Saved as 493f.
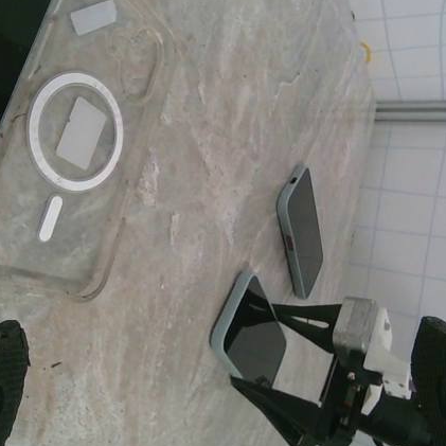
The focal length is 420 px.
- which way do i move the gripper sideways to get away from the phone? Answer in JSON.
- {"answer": "left"}
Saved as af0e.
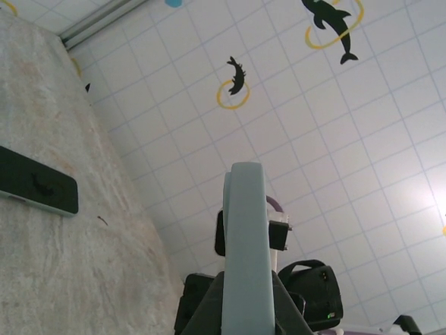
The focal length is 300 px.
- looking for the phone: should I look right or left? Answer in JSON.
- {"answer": "left"}
